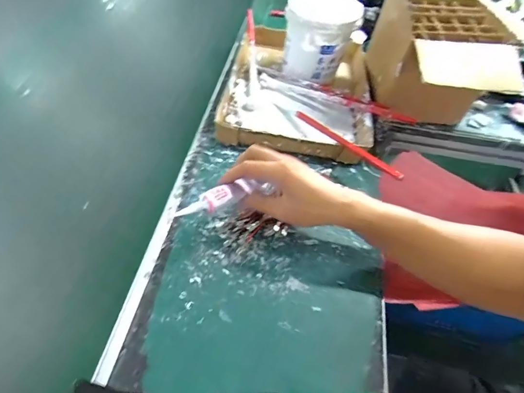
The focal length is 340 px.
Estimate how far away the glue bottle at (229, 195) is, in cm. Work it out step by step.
Opposite edges: (173, 217), (269, 183)
Physical size ≈ 11.6 cm
Size in pixels = sqrt((269 - 173)^2 + (217 - 183)^2) = 102 px
Distance = focal length * physical size / size in pixels = 340 * 11.6 / 102 = 38.7 cm
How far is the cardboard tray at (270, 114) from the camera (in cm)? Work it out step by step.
Opposite edges: (214, 117), (371, 117)
Physical size ≈ 27.9 cm
Size in pixels = 371 - 214 = 157 px
Distance = focal length * physical size / size in pixels = 340 * 27.9 / 157 = 60.4 cm
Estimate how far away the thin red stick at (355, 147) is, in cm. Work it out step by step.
Opposite edges: (296, 112), (402, 178)
Physical size ≈ 17.8 cm
Size in pixels = sqrt((402 - 296)^2 + (178 - 112)^2) = 125 px
Distance = focal length * physical size / size in pixels = 340 * 17.8 / 125 = 48.4 cm
